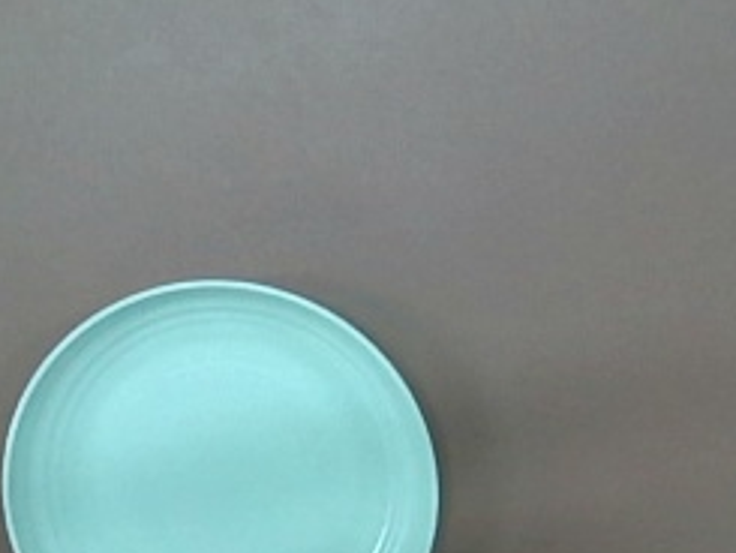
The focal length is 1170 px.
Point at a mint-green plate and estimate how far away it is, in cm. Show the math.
Position in the image: (217, 473)
Edges: (4, 488), (437, 488)
Apparent size = 437 - 4 = 433 px
Actual size ~ 19.7 cm
Distance = focal length * actual size / apparent size = 1170 * 19.7 / 433 = 53.2 cm
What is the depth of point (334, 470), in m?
0.55
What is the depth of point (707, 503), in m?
0.56
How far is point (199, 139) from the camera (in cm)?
51.8
